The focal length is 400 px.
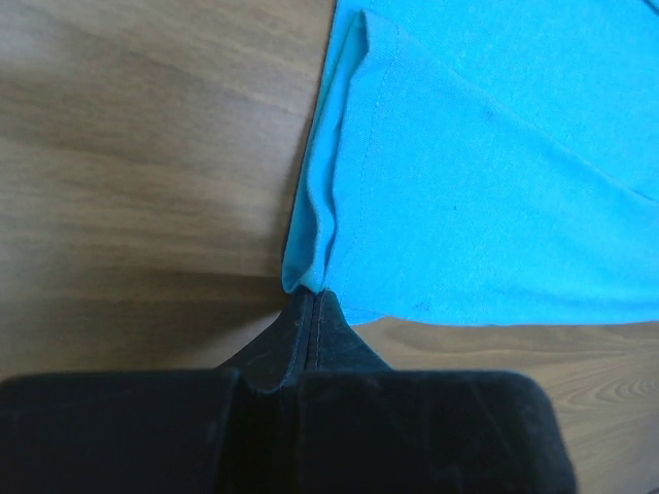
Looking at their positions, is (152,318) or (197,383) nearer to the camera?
(197,383)

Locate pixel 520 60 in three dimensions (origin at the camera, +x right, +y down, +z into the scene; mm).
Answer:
(78, -80, 165)

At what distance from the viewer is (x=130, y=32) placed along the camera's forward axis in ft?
0.333

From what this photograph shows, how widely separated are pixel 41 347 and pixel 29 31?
0.270ft

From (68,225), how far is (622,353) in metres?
0.399

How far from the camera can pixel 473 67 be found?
0.512 feet

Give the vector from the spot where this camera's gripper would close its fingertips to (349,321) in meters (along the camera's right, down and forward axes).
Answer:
(0.013, 0.011, 0.013)

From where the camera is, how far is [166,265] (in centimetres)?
12.4

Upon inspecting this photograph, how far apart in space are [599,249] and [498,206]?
0.103 meters

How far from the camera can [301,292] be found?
0.136m

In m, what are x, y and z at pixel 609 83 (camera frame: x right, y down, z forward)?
(0.135, -0.082, 0.194)

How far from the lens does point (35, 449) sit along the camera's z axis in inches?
1.20

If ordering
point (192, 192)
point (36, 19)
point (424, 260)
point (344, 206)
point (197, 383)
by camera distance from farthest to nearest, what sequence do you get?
point (424, 260), point (344, 206), point (192, 192), point (36, 19), point (197, 383)

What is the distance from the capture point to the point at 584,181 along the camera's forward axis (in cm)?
20.7

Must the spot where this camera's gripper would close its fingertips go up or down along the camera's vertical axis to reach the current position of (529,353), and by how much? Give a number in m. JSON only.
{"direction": "down", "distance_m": 0.048}

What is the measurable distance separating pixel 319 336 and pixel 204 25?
89 millimetres

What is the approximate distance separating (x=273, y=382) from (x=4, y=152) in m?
0.088

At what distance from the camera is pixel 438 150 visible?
0.157 meters

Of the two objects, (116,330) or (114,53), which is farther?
(116,330)

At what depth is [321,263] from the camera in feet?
0.475

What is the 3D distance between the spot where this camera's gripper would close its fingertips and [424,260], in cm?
5.1

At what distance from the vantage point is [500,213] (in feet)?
0.607

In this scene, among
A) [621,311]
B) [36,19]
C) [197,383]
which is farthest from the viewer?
[621,311]

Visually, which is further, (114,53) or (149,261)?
(149,261)

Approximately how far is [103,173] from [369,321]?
109 mm

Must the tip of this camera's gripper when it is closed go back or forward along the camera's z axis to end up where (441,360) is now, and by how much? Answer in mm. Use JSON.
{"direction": "forward", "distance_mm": 60}

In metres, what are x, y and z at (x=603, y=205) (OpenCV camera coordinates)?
(0.152, -0.027, 0.223)
